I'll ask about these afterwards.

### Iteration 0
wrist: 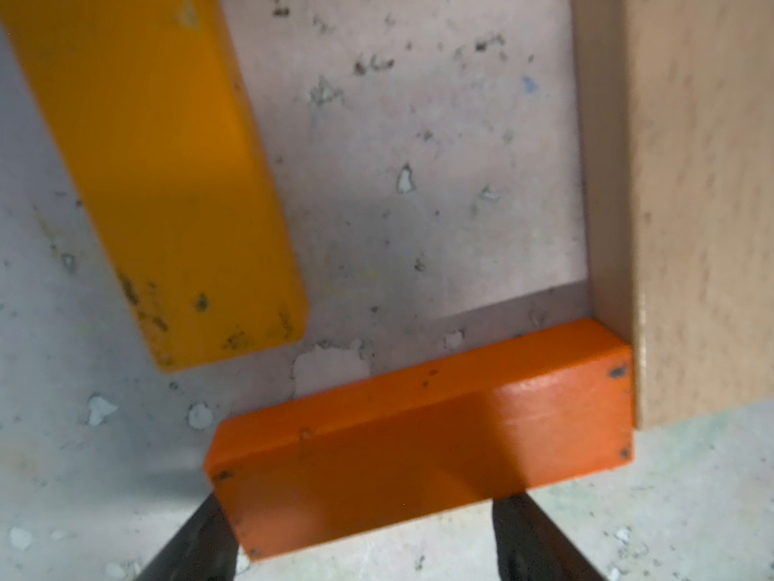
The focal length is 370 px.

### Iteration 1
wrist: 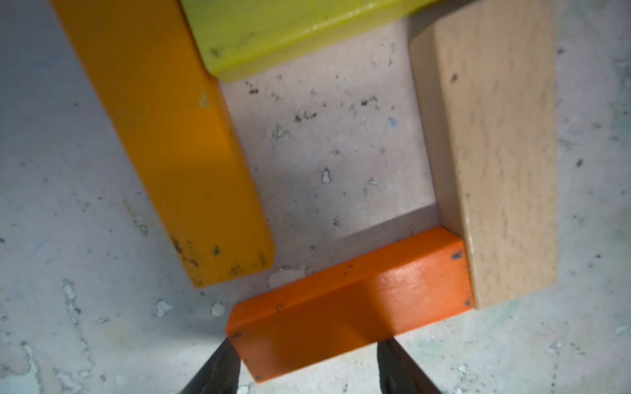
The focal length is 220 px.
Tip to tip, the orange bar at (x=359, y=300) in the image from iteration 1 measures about 8.7 centimeters.
